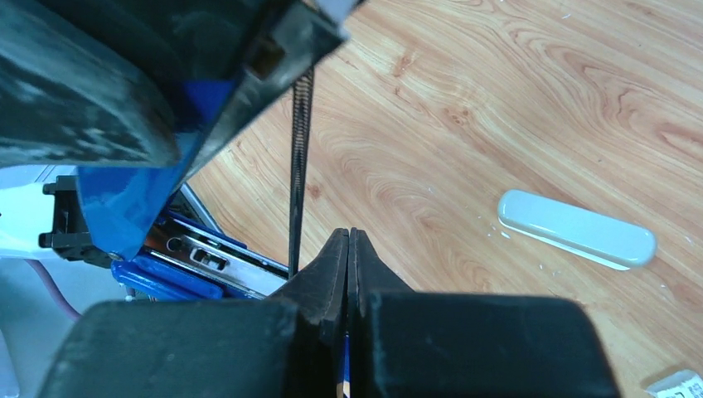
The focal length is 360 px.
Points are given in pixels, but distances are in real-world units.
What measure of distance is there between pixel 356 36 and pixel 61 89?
42.8 centimetres

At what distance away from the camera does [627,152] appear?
0.296 meters

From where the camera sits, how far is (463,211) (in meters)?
0.335

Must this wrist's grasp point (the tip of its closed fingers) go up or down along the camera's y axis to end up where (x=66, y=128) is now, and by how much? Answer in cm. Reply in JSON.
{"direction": "up", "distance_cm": 2.6}

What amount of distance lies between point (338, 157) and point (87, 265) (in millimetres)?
404

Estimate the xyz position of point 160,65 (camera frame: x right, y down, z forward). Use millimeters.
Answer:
(-22, -15, 41)

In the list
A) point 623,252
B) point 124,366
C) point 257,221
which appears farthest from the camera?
point 257,221

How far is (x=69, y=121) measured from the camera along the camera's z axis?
4.2 cm

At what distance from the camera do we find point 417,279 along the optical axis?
0.337 metres

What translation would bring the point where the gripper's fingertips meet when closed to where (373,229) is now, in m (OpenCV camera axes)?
(0.032, 0.015, 0.215)

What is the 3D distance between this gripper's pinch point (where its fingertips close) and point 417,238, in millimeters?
210

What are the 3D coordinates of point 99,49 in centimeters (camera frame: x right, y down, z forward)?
(-2.7, -1.6, 3.8)

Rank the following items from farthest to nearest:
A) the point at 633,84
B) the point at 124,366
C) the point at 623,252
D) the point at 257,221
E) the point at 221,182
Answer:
1. the point at 221,182
2. the point at 257,221
3. the point at 633,84
4. the point at 623,252
5. the point at 124,366

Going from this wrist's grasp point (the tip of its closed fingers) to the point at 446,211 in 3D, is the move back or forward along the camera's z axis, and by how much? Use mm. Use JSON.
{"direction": "forward", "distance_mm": 192}

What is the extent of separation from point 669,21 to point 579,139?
0.125 metres

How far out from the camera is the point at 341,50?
427 mm

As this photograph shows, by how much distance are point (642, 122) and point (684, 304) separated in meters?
0.147

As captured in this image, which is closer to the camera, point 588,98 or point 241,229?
point 588,98

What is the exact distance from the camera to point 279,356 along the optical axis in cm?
3.4

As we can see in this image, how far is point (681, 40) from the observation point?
0.300 meters

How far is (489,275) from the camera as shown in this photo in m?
0.315

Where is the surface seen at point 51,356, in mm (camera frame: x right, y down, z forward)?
(-413, 222, 491)

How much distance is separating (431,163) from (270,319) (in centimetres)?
33.8

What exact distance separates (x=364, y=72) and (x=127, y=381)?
412 mm

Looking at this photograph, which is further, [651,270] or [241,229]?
[241,229]

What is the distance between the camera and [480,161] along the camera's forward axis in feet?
1.113

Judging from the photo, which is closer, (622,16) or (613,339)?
(613,339)
